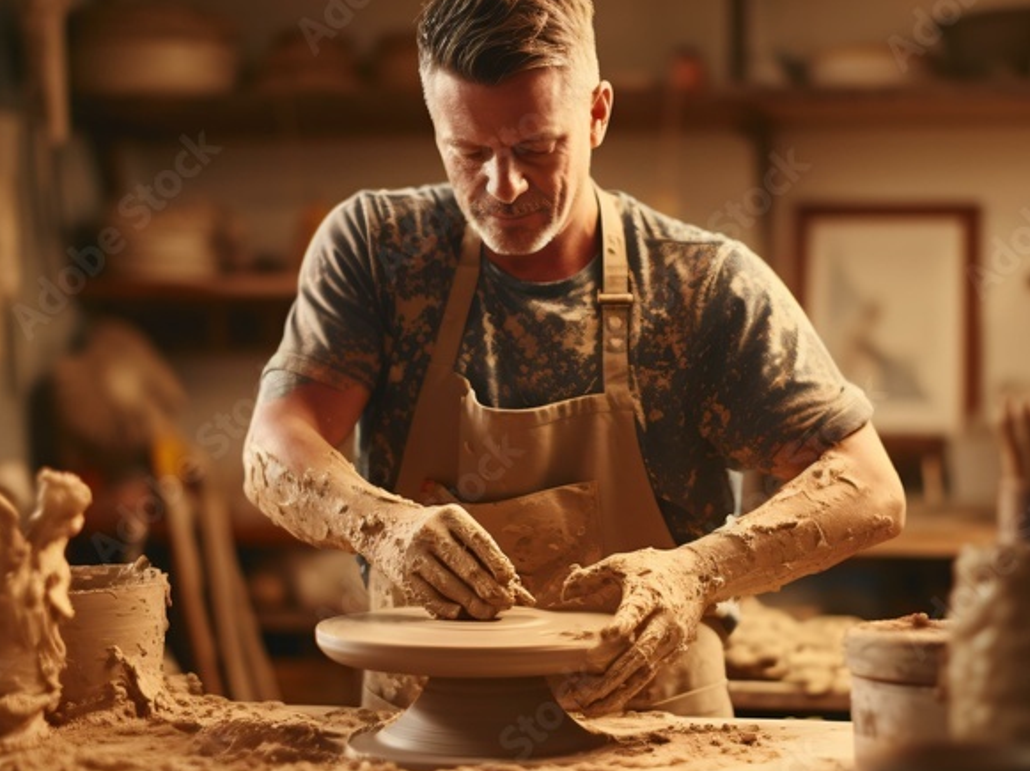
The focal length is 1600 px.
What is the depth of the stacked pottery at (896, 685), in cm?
196.5
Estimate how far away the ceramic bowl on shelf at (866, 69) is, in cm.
522.3
